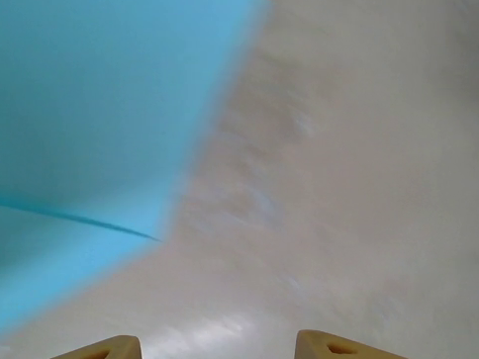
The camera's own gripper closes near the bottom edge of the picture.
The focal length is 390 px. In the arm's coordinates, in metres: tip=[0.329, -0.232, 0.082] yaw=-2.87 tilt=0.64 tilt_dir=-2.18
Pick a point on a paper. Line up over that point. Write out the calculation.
Paper: pixel (47, 91)
Going straight down, the gripper lands at: (132, 287)
Error right in the picture ≈ -0.029 m
Error up in the picture ≈ 0.069 m
Picture right, in the arm's axes = (cos(yaw), sin(yaw)) = (cos(-2.87), sin(-2.87)) = (-0.963, -0.268)
Picture up, in the arm's axes = (-sin(yaw), cos(yaw)) = (0.268, -0.963)
Move = error right · picture right + error up · picture up = -0.029 · (-0.963, -0.268) + 0.069 · (0.268, -0.963) = (0.046, -0.059) m
Target = tip + move = (0.329, -0.232) + (0.046, -0.059) = (0.375, -0.291) m
Distance to move = √(0.046² + (-0.059)²) = 0.075 m
Lined up to begin with (within 0.02 m)? 0.075 ≥ 0.02, so no
